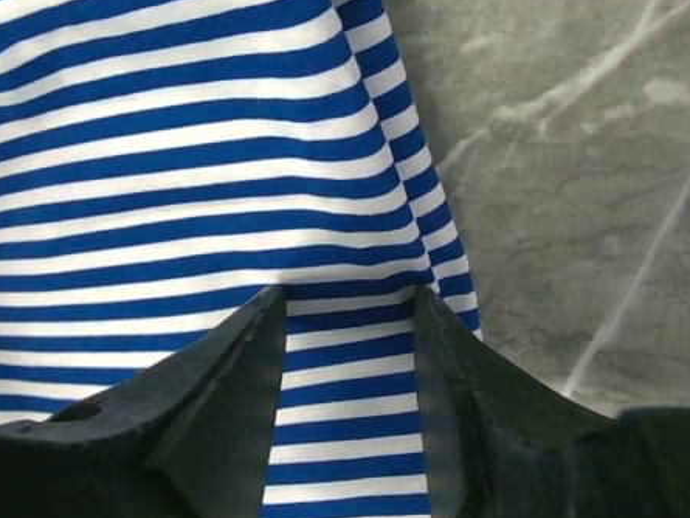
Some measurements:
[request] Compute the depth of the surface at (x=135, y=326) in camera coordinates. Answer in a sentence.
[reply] The range from the camera to the surface at (x=135, y=326) is 7 inches.
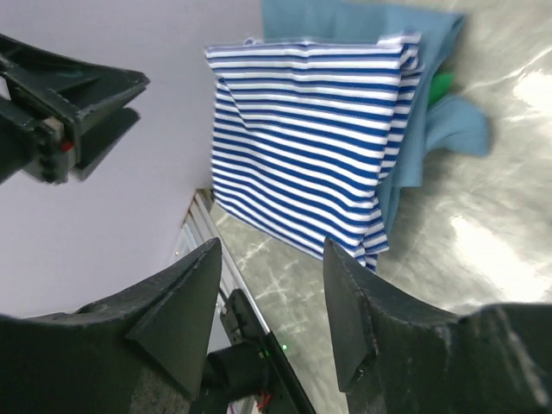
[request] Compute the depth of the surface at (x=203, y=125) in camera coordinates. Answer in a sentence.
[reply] The range from the camera to the surface at (x=203, y=125) is 20 inches.
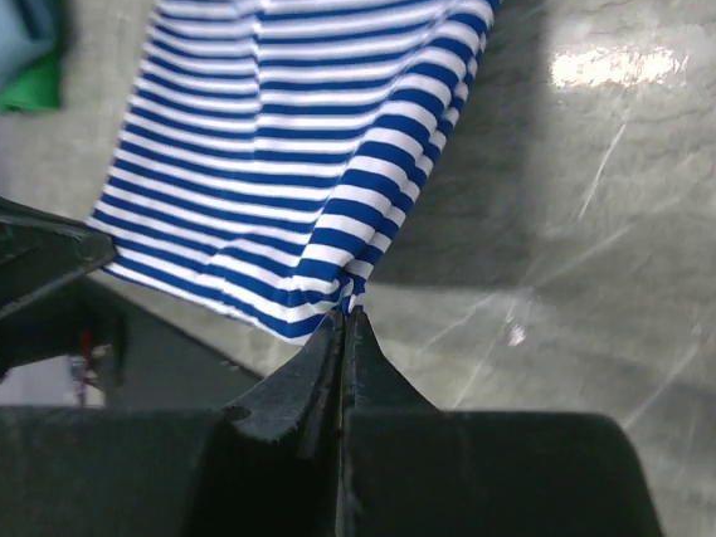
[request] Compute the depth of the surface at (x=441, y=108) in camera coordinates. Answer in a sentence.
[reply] The range from the camera to the surface at (x=441, y=108) is 6 inches.
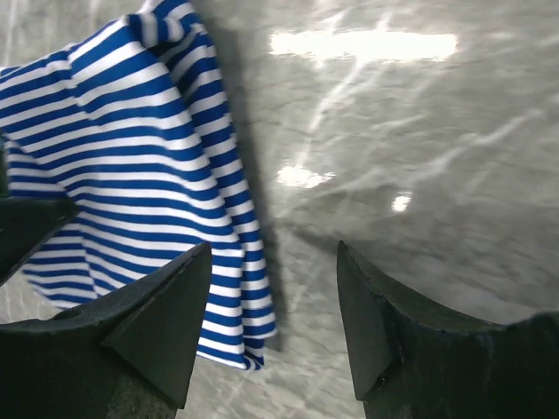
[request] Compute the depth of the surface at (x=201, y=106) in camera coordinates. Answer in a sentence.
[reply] The range from the camera to the surface at (x=201, y=106) is 6 inches.
